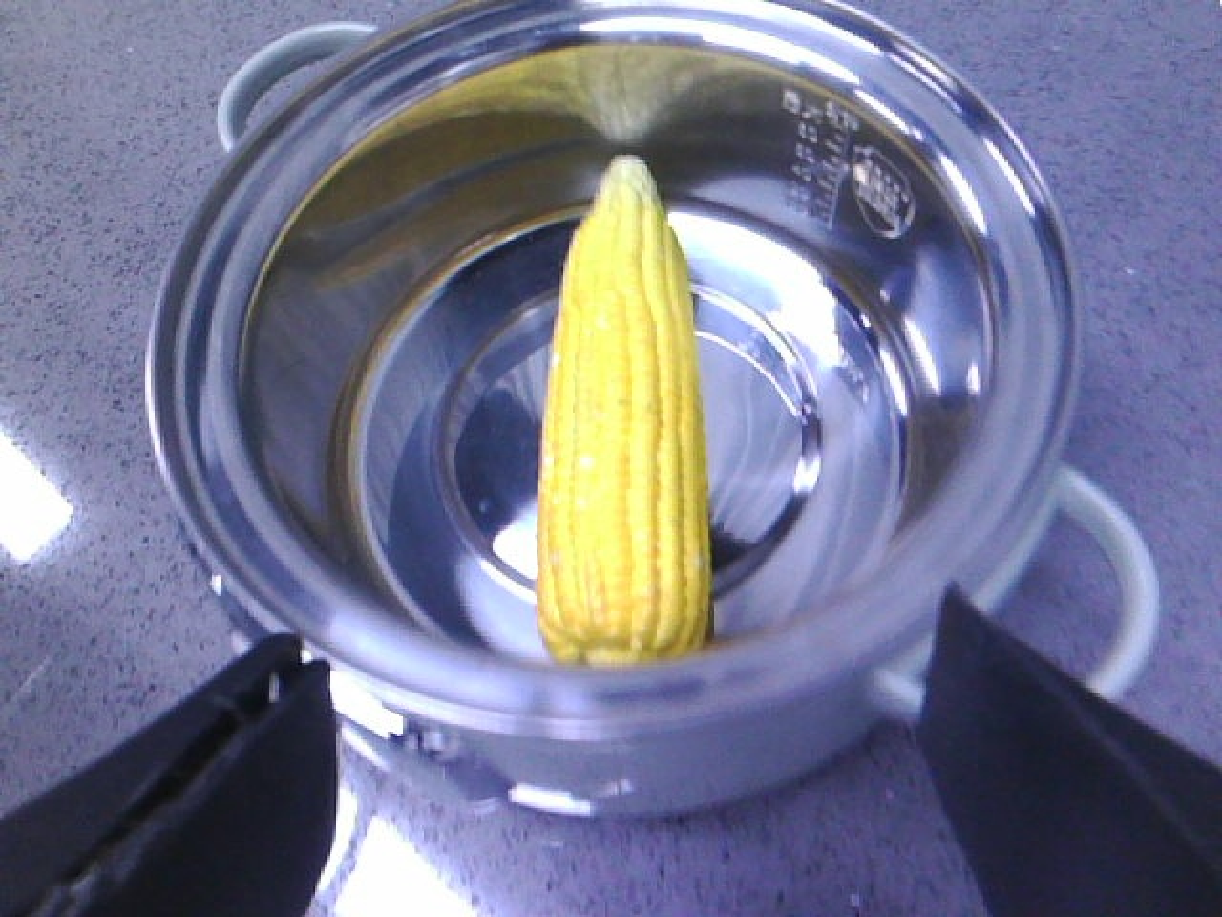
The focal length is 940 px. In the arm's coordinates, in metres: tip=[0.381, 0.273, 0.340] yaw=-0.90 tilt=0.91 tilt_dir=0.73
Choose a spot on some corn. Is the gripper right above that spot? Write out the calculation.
Corn: at (625, 574)
Going straight down, the gripper lands at: (687, 888)
Gap right in the picture ≈ -0.009 m
Gap up in the picture ≈ 0.066 m
Picture right, in the arm's axes = (cos(yaw), sin(yaw)) = (cos(-0.90), sin(-0.90)) = (0.622, -0.783)
Picture up, in the arm's axes = (-sin(yaw), cos(yaw)) = (0.783, 0.622)
Move = gap right · picture right + gap up · picture up = -0.009 · (0.622, -0.783) + 0.066 · (0.783, 0.622) = (0.046, 0.048) m
Target = tip + move = (0.381, 0.273) + (0.046, 0.048) = (0.427, 0.321) m
Length of the move = √(0.046² + 0.048²) = 0.066 m
Lined up (within 0.02 m)? 0.066 ≥ 0.02, so no
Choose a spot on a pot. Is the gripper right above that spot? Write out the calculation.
Pot: at (358, 304)
Going straight down, the gripper lands at: (687, 888)
Gap right in the picture ≈ -0.094 m
Gap up in the picture ≈ 0.164 m
Picture right, in the arm's axes = (cos(yaw), sin(yaw)) = (cos(-0.90), sin(-0.90)) = (0.622, -0.783)
Picture up, in the arm's axes = (-sin(yaw), cos(yaw)) = (0.783, 0.622)
Move = gap right · picture right + gap up · picture up = -0.094 · (0.622, -0.783) + 0.164 · (0.783, 0.622) = (0.070, 0.176) m
Target = tip + move = (0.381, 0.273) + (0.070, 0.176) = (0.451, 0.449) m
Length of the move = √(0.070² + 0.176²) = 0.189 m
Lined up (within 0.02 m)? 0.189 ≥ 0.02, so no
